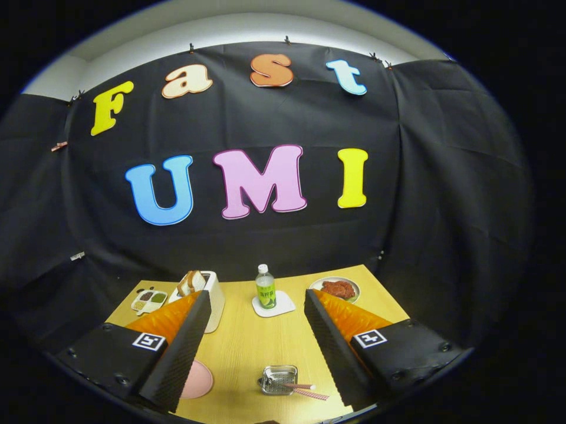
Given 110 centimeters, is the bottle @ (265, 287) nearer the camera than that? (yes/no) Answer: Yes
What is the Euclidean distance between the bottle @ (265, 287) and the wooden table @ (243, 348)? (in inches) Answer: Straight line: 9.4 inches.
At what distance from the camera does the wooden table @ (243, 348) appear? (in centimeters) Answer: 42.0 centimeters or so.
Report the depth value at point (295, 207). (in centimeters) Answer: Roughly 80.1 centimeters.
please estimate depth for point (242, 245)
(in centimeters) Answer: I'd estimate 81.2 centimeters.
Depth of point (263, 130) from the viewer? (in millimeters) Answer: Point (263, 130) sits about 692 millimeters away.
